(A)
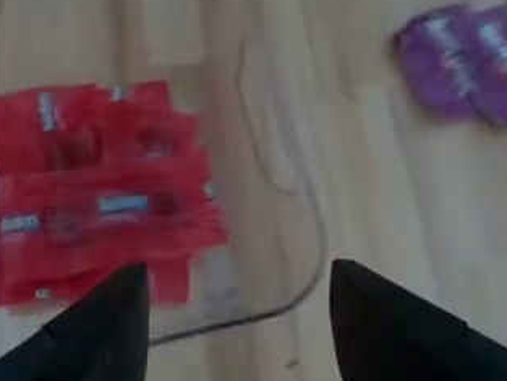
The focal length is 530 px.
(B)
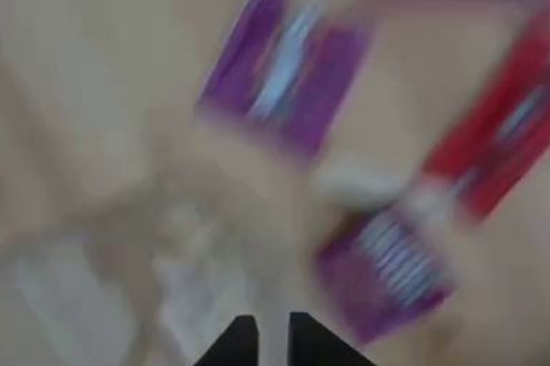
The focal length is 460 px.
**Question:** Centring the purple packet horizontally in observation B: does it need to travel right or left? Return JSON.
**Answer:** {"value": "left"}

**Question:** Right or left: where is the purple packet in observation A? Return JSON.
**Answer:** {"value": "right"}

